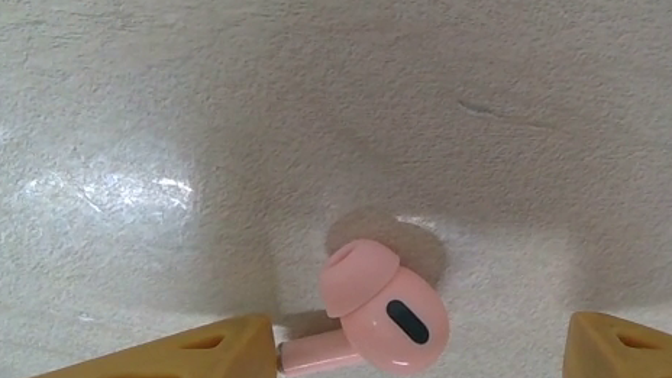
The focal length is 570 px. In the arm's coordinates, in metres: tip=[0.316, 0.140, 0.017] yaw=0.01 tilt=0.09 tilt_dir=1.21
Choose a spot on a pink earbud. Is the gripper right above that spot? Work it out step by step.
Pink earbud: at (393, 316)
Spot straight below the gripper: (420, 341)
Error right in the image: about -0.004 m
Error up in the image: about 0.009 m
Image right, in the arm's axes = (cos(yaw), sin(yaw)) = (cos(0.01), sin(0.01)) = (1.000, 0.010)
Image up, in the arm's axes = (-sin(yaw), cos(yaw)) = (-0.010, 1.000)
Move = error right * image right + error up * image up = -0.004 * (1.000, 0.010) + 0.009 * (-0.010, 1.000) = (-0.004, 0.009) m
Goal = tip + move = (0.316, 0.140) + (-0.004, 0.009) = (0.312, 0.149) m
Length of the move = sqrt((-0.004)^2 + 0.009^2) = 0.010 m
Lined up (within 0.02 m)? 0.010 < 0.02, so yes
